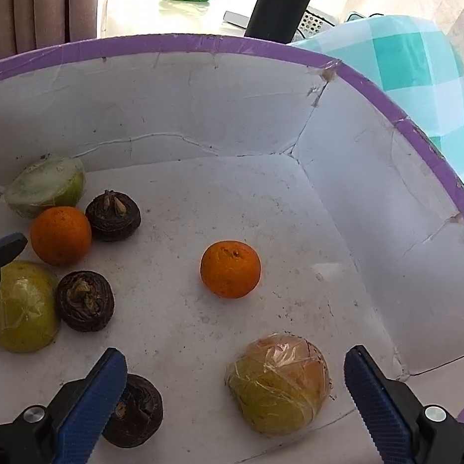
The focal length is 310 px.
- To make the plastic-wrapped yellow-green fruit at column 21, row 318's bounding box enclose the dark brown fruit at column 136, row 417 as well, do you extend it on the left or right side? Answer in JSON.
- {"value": "right"}
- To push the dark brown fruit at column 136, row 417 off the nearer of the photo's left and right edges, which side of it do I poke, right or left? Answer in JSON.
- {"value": "right"}
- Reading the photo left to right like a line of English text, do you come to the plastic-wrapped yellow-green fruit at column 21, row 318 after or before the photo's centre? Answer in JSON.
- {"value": "before"}
